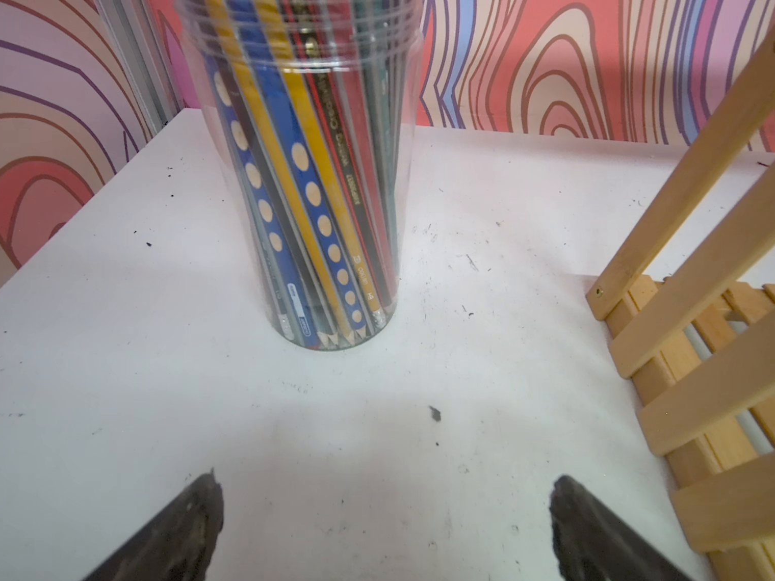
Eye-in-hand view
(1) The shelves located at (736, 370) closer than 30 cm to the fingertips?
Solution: Yep
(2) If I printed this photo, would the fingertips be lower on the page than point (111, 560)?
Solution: Nope
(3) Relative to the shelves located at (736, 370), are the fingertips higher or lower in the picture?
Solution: Lower
